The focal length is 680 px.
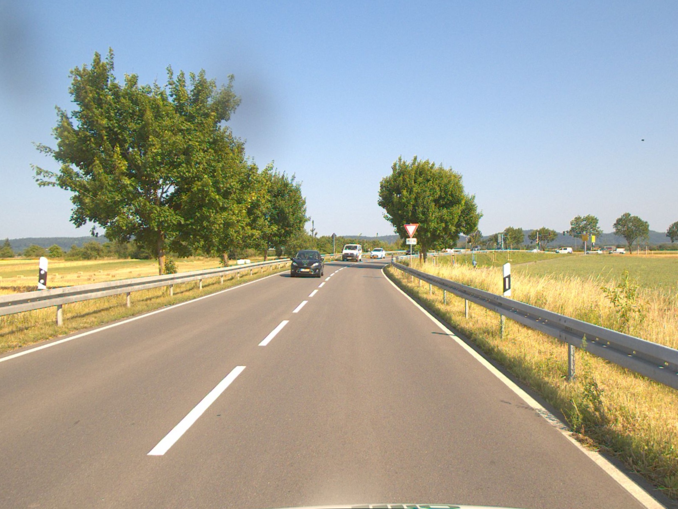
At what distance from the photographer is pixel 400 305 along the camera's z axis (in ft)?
63.1

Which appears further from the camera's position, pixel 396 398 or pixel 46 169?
pixel 46 169

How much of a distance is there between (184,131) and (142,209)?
12.4ft

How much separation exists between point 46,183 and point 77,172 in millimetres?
1340

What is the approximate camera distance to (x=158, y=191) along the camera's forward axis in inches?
1275

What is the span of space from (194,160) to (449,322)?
18239 millimetres

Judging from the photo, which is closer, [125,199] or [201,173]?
[125,199]

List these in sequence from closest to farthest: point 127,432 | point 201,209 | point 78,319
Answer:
point 127,432 < point 78,319 < point 201,209

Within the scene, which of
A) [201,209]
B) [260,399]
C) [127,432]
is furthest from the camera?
[201,209]

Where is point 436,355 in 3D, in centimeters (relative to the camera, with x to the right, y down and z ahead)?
(144, 141, 1004)

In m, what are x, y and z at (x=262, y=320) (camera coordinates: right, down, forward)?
(-1.62, 1.35, 14.70)

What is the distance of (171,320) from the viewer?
14703mm

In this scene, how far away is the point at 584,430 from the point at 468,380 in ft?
7.90

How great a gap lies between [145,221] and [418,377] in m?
27.0

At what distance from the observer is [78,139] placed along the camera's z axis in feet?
97.5

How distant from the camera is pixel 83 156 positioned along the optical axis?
30.3 meters

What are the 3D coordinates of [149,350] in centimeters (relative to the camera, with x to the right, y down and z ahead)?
(-283, 137, 1039)

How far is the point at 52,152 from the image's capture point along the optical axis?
31.7 m

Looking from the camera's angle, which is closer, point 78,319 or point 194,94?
point 78,319

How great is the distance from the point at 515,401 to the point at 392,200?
52932 mm

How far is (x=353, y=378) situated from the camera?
826 centimetres

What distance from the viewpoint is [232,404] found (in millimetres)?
6756

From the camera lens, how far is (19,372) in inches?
343
